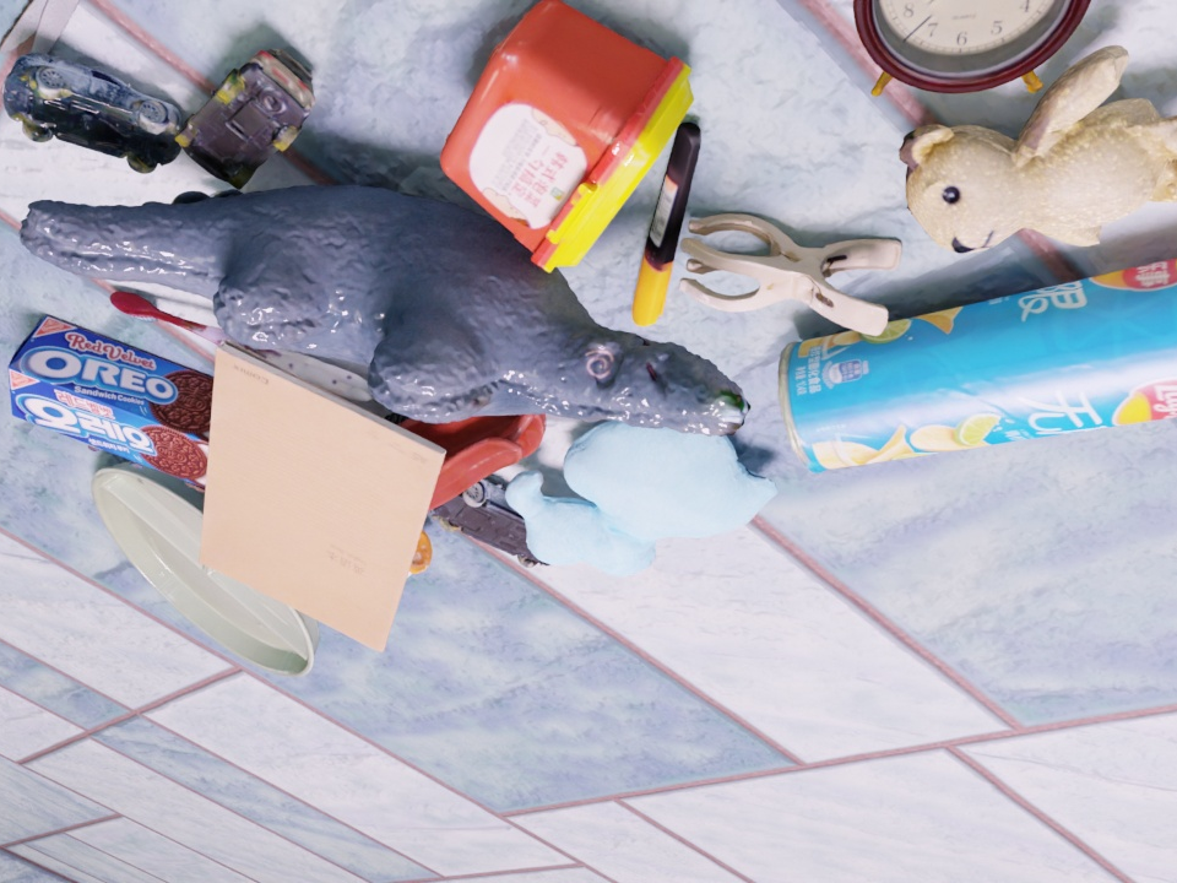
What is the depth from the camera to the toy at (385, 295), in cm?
55.0
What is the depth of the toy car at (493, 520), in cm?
77.3
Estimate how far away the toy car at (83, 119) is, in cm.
58.1
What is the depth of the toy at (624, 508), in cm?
69.1
